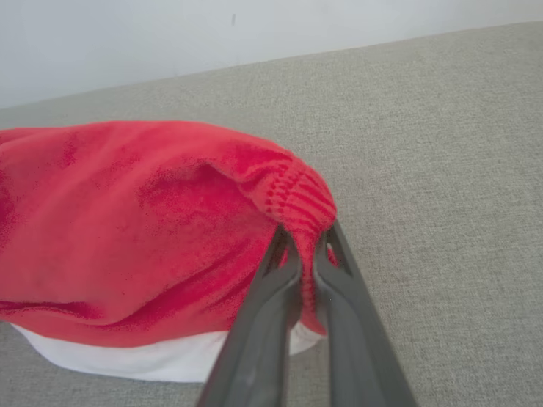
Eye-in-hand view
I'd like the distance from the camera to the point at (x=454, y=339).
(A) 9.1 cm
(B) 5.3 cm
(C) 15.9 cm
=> (C) 15.9 cm
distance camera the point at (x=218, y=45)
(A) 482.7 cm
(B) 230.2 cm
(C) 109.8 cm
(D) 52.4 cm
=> (D) 52.4 cm
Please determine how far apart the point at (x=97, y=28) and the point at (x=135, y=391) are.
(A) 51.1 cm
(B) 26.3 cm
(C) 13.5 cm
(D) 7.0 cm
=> (A) 51.1 cm
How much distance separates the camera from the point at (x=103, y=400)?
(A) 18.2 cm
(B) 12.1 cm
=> (A) 18.2 cm
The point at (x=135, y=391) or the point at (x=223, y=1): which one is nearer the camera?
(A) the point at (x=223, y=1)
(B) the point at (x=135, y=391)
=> (B) the point at (x=135, y=391)
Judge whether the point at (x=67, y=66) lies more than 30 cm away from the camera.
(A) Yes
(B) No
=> (A) Yes
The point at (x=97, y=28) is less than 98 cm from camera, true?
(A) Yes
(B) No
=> (A) Yes
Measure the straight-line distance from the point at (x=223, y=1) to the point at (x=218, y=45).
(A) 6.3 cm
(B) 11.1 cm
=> (A) 6.3 cm
